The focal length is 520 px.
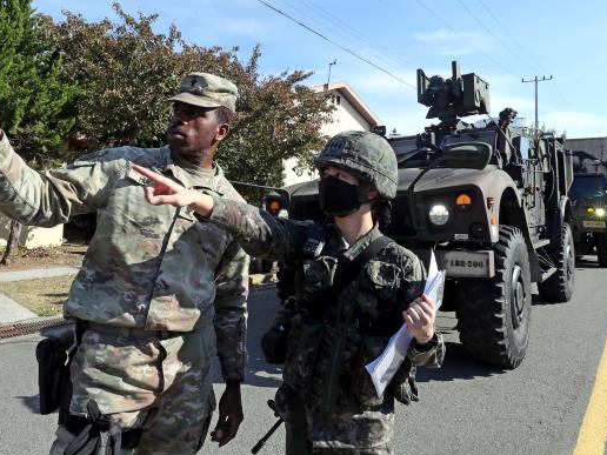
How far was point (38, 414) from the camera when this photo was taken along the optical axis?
3213 millimetres

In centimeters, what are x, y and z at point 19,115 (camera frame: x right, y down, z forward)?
(-508, -200, 908)

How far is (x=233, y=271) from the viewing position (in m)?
1.91

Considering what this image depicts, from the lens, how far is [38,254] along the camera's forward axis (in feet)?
35.0

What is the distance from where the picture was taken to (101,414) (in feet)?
4.95

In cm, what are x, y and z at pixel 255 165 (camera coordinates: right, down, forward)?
(-106, -138, 1142)

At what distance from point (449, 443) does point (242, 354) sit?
1689 millimetres

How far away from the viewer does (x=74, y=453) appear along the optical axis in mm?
1413

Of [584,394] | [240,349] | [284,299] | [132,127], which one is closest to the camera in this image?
[240,349]

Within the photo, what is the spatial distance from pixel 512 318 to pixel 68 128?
29.4 ft

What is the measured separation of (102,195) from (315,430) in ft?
3.40

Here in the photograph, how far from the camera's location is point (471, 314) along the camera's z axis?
4.11 meters

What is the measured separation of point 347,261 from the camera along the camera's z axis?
1756 millimetres

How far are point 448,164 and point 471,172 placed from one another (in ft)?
1.17

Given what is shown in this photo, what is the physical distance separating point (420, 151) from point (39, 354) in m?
4.65

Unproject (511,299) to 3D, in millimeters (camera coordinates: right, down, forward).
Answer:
(1675, 579, 4204)

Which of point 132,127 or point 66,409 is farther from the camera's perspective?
point 132,127

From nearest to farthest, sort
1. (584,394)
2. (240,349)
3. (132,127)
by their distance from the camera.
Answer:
1. (240,349)
2. (584,394)
3. (132,127)

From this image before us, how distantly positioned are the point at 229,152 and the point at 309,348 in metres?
9.61

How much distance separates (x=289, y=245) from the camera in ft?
5.85

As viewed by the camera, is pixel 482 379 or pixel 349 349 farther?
pixel 482 379

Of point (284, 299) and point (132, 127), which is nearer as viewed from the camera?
point (284, 299)

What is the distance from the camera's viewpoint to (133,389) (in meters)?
1.58
